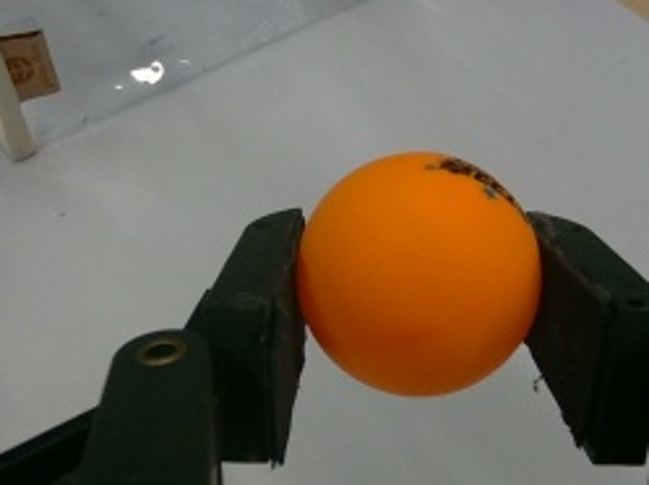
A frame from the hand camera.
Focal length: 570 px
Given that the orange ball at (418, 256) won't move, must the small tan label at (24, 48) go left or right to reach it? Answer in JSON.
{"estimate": "right"}
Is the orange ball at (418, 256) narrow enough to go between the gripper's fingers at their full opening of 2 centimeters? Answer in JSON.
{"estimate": false}
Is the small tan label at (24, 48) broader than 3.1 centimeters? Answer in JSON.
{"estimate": false}
